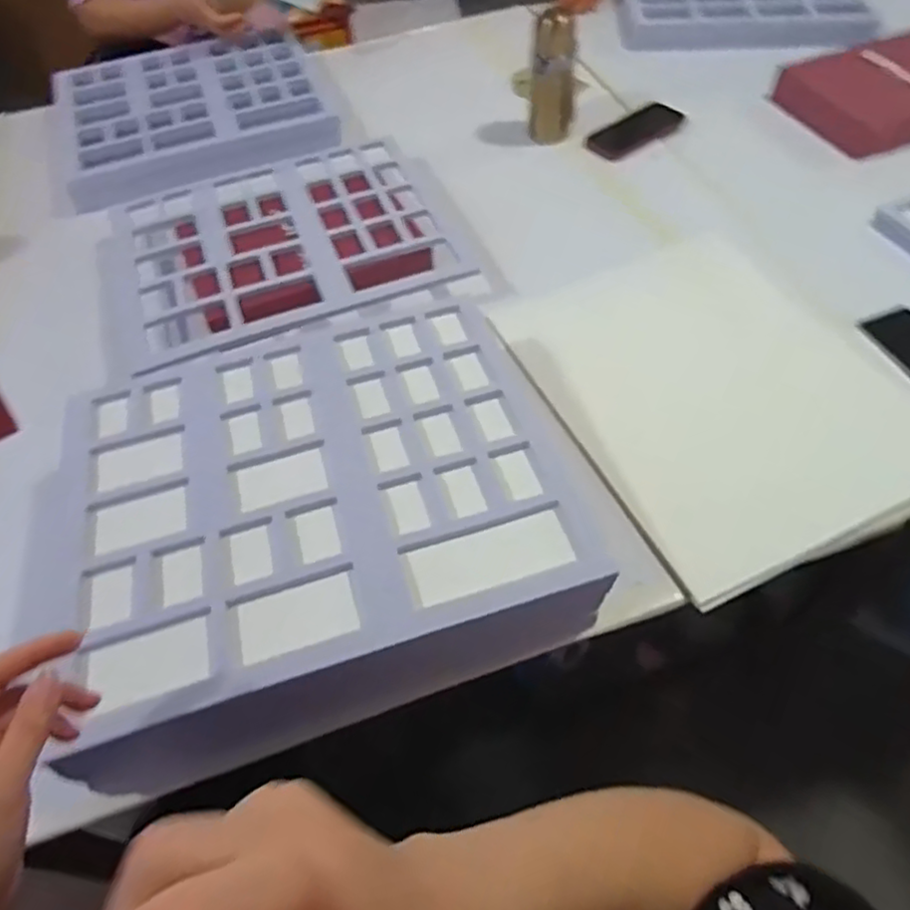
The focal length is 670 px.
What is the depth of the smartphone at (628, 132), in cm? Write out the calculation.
Edges: (593, 153), (678, 111)
Physical size parallel to the image plane ≈ 15.5 cm
Apparent size = √((678 - 593)² + (153 - 111)²) = 95 px
Distance = focal length · physical size / apparent size = 670 · 15.5 / 95 = 109.3 cm
